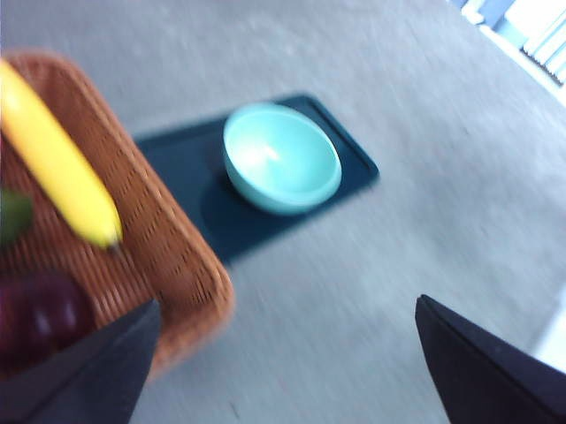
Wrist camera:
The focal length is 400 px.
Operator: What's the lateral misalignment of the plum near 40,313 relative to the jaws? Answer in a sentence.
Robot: Taken left-right from the claw, the plum near 40,313 is located 14.9cm left.
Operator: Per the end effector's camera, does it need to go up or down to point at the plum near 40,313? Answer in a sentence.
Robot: Aiming the end effector at the plum near 40,313 requires, in the camera image, a move down.
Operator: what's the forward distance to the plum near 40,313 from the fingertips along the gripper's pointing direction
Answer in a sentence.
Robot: The gripper's remaining advance to be level with the plum near 40,313 is 9.8cm.
